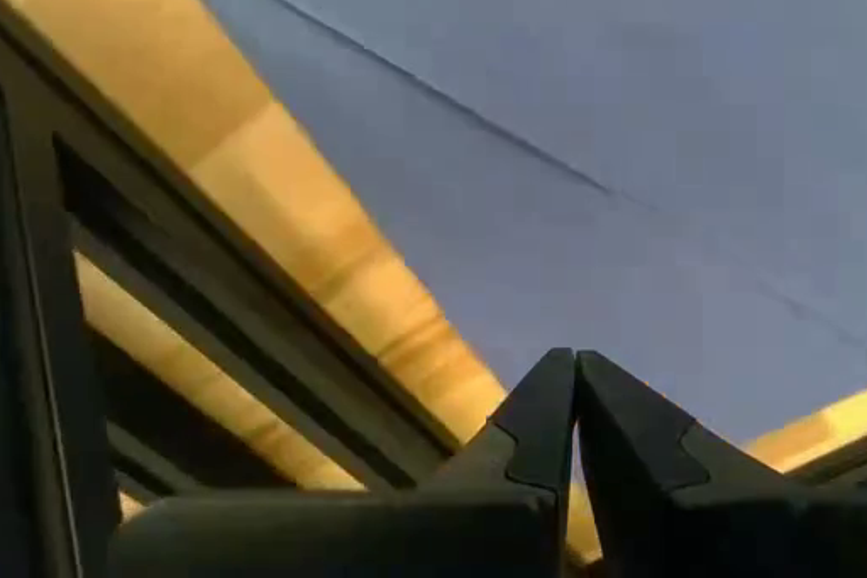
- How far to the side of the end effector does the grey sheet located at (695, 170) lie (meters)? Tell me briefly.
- 0.035 m to the right.
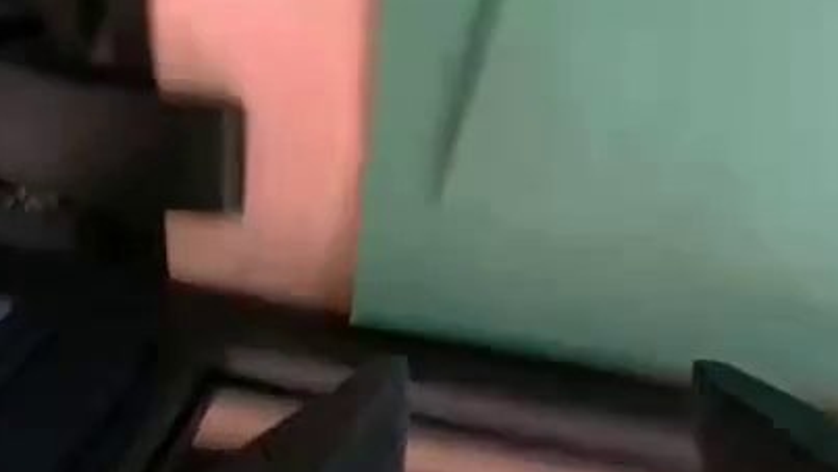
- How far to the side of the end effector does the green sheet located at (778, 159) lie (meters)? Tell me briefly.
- 0.047 m to the right.
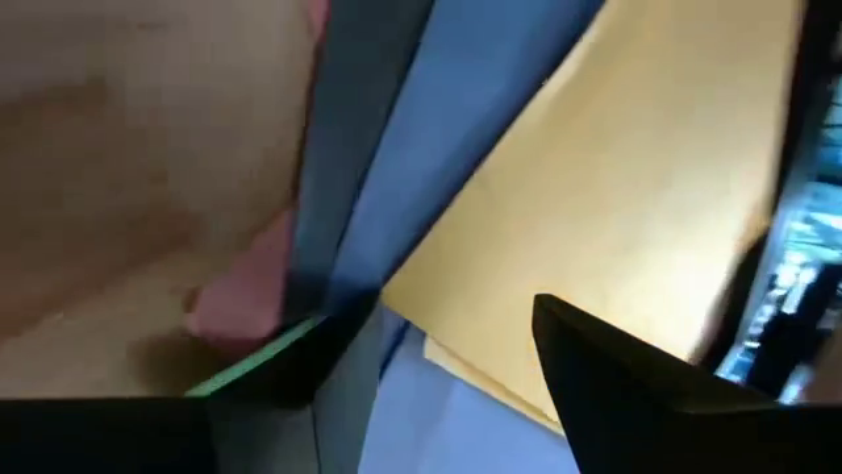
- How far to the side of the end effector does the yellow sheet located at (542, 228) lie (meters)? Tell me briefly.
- 0.031 m to the right.
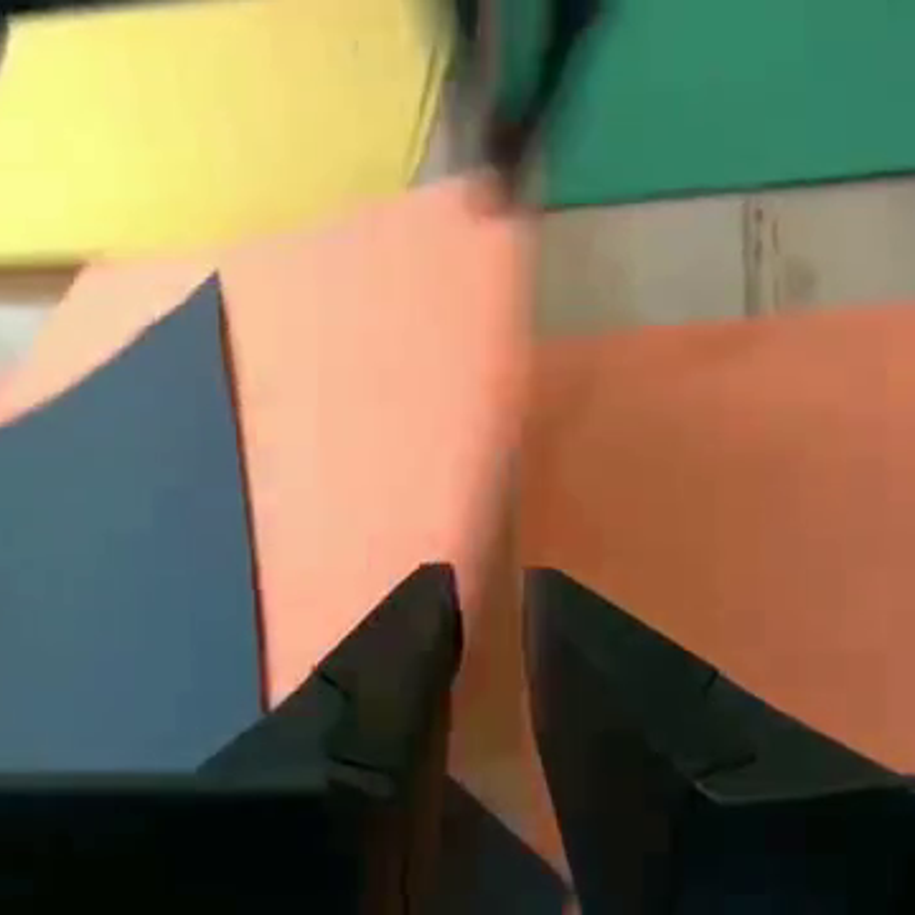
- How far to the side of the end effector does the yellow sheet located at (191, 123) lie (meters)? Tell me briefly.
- 0.135 m to the left.
